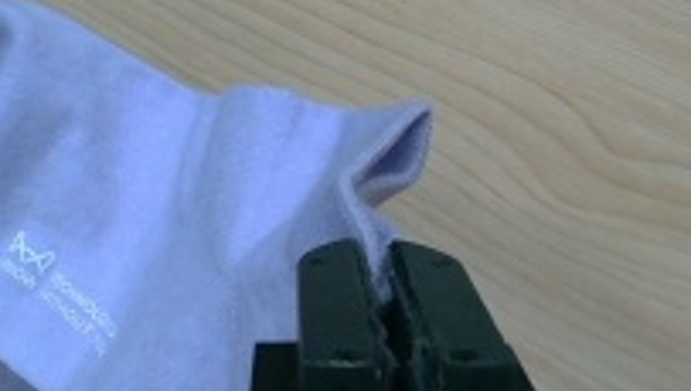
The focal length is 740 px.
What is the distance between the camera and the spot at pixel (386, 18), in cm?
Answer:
roughly 27.6 cm
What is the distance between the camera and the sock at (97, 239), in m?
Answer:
roughly 0.175 m
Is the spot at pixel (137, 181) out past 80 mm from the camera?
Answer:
yes
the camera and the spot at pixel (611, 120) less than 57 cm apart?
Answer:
yes
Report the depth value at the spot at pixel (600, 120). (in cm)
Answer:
roughly 23.8 cm
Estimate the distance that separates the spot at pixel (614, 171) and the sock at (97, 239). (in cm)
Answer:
roughly 15.0 cm
